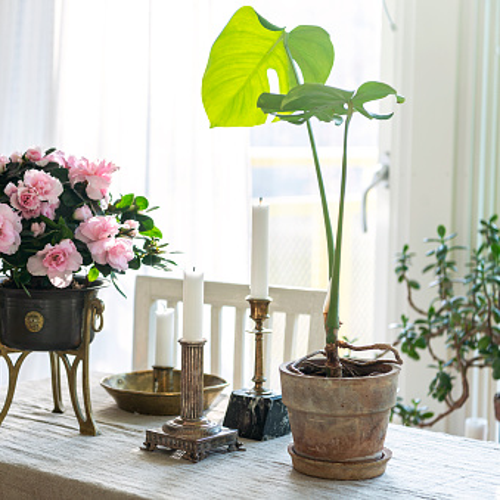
1. Guess how far the point at (93, 226) is from the lens. (Unit: meters) Roughly is fine.
~1.6m
2. Find the depth of the brass plant stand near (55, 365). (Unit: meters) Roughly is fine.
~1.8m
3. does the camera sit more than 3m from the point at (311, 403)
No
4. Checking: how far is the white candle near (260, 251) from my camera right now, in meters? Roughly is fine.
~1.7m
5. From the camera, how far is the point at (33, 207), in meters? Roughly is fine.
~1.6m
6. Let me know the depth of the brass bowl. (Unit: meters) Roughly is fine.
~1.8m
7. Need depth of the tall candle holder near (258, 400) from the camera. (Unit: meters) Roughly is fine.
~1.7m
